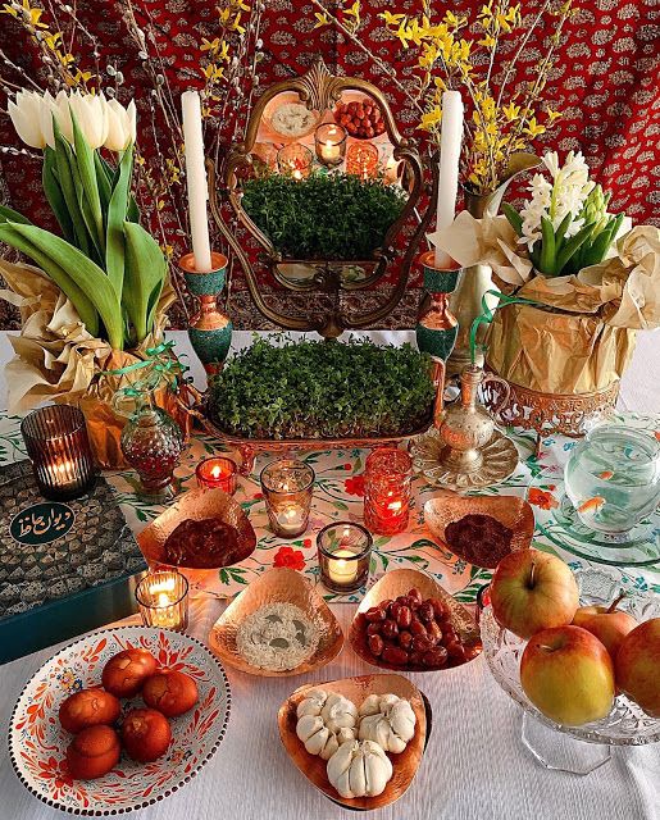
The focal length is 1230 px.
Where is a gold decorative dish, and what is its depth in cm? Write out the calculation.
Position in the image: (358, 696)
Opposite edges: (282, 741), (429, 733)
Apparent size = √((429 − 282)² + (741 − 733)²) = 147 px
Actual size ≈ 13.5 cm
Distance = focal length × actual size ÷ apparent size = 1230 × 13.5 ÷ 147 = 113.0 cm
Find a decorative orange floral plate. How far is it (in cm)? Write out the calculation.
Position in the image: (130, 775)
Opposite edges: (12, 762), (227, 680)
Apparent size = √((227 − 12)² + (762 − 680)²) = 230 px
Actual size ≈ 21.2 cm
Distance = focal length × actual size ÷ apparent size = 1230 × 21.2 ÷ 230 = 113.4 cm
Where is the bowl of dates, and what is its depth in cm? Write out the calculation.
Position in the image: (413, 625)
Opposite edges: (356, 613), (479, 639)
Apparent size = √((479 − 356)² + (639 − 613)²) = 126 px
Actual size ≈ 12.5 cm
Distance = focal length × actual size ÷ apparent size = 1230 × 12.5 ÷ 126 = 122.0 cm
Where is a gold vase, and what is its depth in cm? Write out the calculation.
Position in the image: (481, 273)
Opposite edges: (447, 376), (511, 155)
Apparent size = √((511 − 447)² + (376 − 155)²) = 230 px
Actual size ≈ 29.7 cm
Distance = focal length × actual size ÷ apparent size = 1230 × 29.7 ÷ 230 = 158.8 cm
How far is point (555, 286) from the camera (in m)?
1.387
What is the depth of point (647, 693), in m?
1.056
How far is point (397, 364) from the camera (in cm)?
147.2
